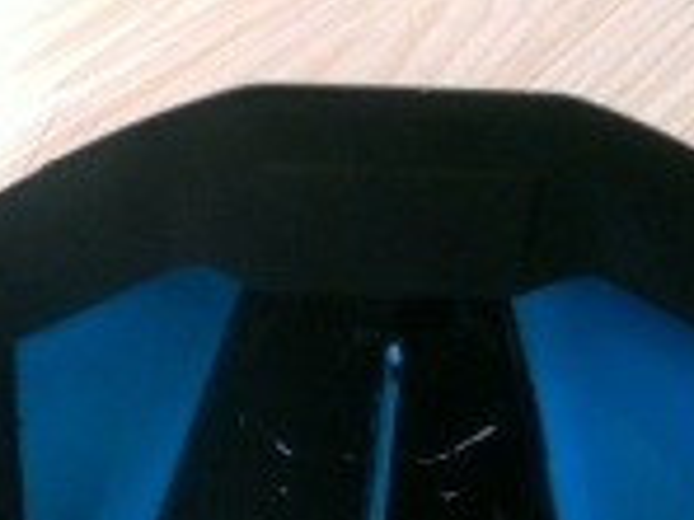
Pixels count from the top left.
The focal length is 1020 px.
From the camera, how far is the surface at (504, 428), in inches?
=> About 3.1 in
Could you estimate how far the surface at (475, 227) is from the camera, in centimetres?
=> About 6.5 cm
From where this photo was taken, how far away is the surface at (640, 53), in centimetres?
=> About 38.6 cm
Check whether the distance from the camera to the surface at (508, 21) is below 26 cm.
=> No
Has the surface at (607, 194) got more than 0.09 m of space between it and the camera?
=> No
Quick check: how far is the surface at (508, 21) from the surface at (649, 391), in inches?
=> About 12.8 in
